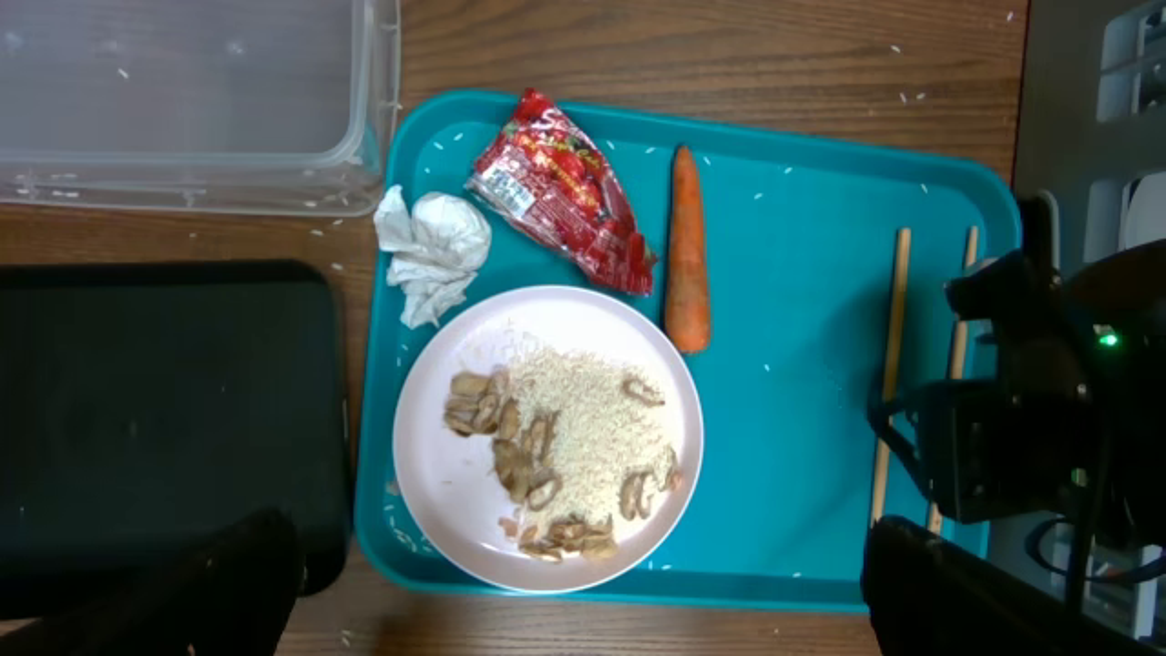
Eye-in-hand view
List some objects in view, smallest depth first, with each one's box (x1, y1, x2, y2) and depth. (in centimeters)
crumpled white tissue: [373, 186, 492, 328]; 33.2 cm
black tray: [0, 262, 352, 618]; 34.8 cm
clear plastic container: [0, 0, 399, 217]; 35.1 cm
red plastic packet: [466, 89, 656, 295]; 35.1 cm
orange carrot: [665, 146, 712, 354]; 35.7 cm
brown food slice: [472, 394, 499, 434]; 36.0 cm
white plate: [394, 286, 703, 592]; 36.1 cm
brown food slice: [499, 399, 521, 441]; 36.1 cm
brown food slice: [450, 372, 490, 397]; 36.2 cm
brown food slice: [492, 439, 532, 503]; 36.3 cm
brown food slice: [527, 470, 563, 512]; 36.4 cm
brown food slice: [519, 543, 563, 563]; 36.6 cm
brown food slice: [579, 536, 618, 559]; 36.7 cm
white rice: [510, 348, 680, 536]; 36.7 cm
brown food slice: [619, 472, 643, 521]; 36.9 cm
brown food slice: [621, 375, 665, 406]; 36.9 cm
teal tray: [355, 91, 1020, 612]; 38.9 cm

